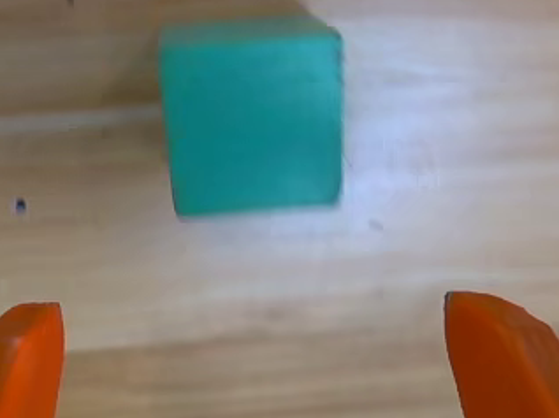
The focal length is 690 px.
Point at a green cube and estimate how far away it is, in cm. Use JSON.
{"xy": [252, 90], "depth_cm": 15.3}
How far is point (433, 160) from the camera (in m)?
0.204
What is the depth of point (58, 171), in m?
0.201
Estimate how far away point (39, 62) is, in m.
0.187
